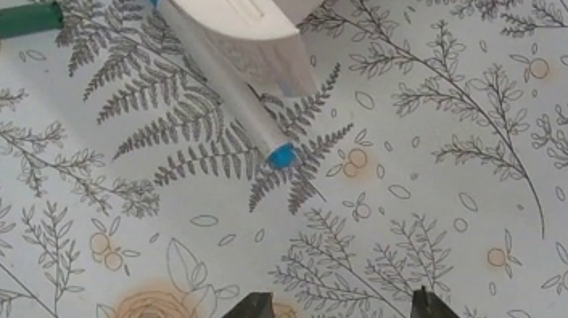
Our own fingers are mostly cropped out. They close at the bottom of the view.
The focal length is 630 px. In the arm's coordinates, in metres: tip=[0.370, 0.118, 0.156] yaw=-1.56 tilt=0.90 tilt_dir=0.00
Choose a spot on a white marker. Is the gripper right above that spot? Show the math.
White marker: pixel (15, 21)
Where the gripper would land: (339, 276)
Gap right in the picture ≈ -0.146 m
Gap up in the picture ≈ 0.115 m
Picture right, in the arm's axes = (cos(yaw), sin(yaw)) = (cos(-1.56), sin(-1.56)) = (0.011, -1.000)
Picture up, in the arm's axes = (-sin(yaw), cos(yaw)) = (1.000, 0.011)
Move = gap right · picture right + gap up · picture up = -0.146 · (0.011, -1.000) + 0.115 · (1.000, 0.011) = (0.113, 0.147) m
New position = tip + move = (0.370, 0.118) + (0.113, 0.147) = (0.483, 0.265) m
Length of the move = √(0.113² + 0.147²) = 0.185 m
Lined up (within 0.02 m)? 0.185 ≥ 0.02, so no
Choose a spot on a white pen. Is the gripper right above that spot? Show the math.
White pen: pixel (237, 93)
Where the gripper would land: (339, 276)
Gap right in the picture ≈ -0.045 m
Gap up in the picture ≈ 0.081 m
Picture right, in the arm's axes = (cos(yaw), sin(yaw)) = (cos(-1.56), sin(-1.56)) = (0.011, -1.000)
Picture up, in the arm's axes = (-sin(yaw), cos(yaw)) = (1.000, 0.011)
Move = gap right · picture right + gap up · picture up = -0.045 · (0.011, -1.000) + 0.081 · (1.000, 0.011) = (0.081, 0.046) m
New position = tip + move = (0.370, 0.118) + (0.081, 0.046) = (0.451, 0.164) m
Length of the move = √(0.081² + 0.046²) = 0.093 m
Lined up (within 0.02 m)? 0.093 ≥ 0.02, so no
